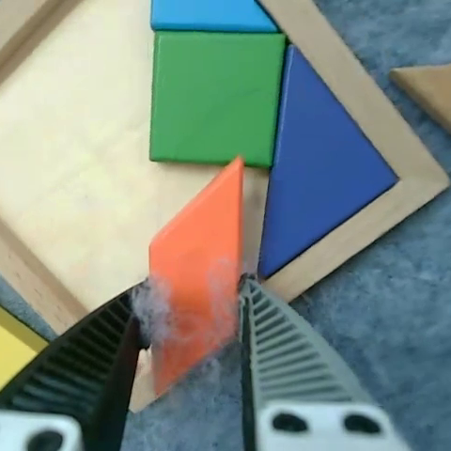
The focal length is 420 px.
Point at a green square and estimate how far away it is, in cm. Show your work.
Location: (216, 99)
Edges: (212, 163), (220, 32)
Size in pixels = √((220 − 212)² + (163 − 32)²) = 131 px
Actual size ≈ 3.3 cm
Distance = focal length × actual size / size in pixels = 420 × 3.3 / 131 = 10.6 cm
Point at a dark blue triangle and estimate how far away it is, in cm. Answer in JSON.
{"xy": [319, 179], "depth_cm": 11.4}
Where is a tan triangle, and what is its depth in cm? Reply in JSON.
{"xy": [446, 99], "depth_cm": 10.6}
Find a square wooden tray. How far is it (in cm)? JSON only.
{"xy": [48, 179], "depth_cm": 13.0}
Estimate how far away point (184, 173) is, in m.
0.124
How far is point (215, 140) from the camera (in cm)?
11.6
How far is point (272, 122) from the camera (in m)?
0.113
